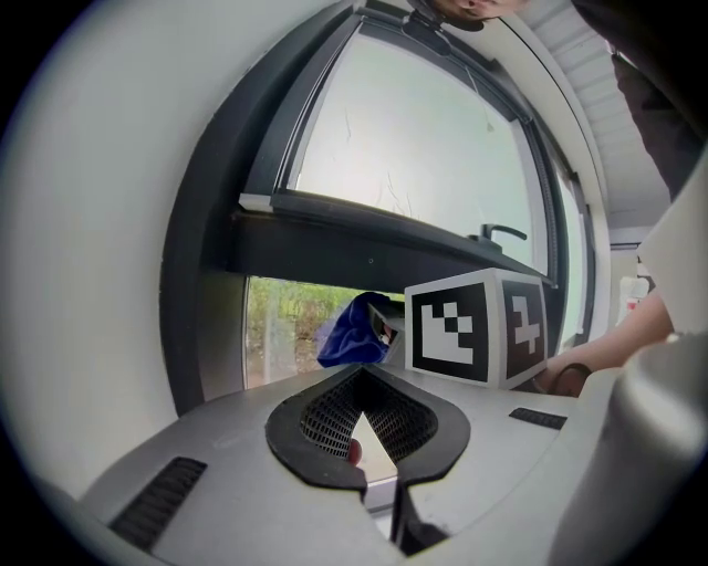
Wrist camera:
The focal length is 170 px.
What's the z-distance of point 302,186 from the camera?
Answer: 0.225 meters
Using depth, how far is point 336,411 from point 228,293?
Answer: 0.178 meters
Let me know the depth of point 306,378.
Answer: 0.083 meters
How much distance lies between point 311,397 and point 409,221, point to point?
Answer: 0.198 meters
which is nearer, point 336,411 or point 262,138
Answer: point 336,411
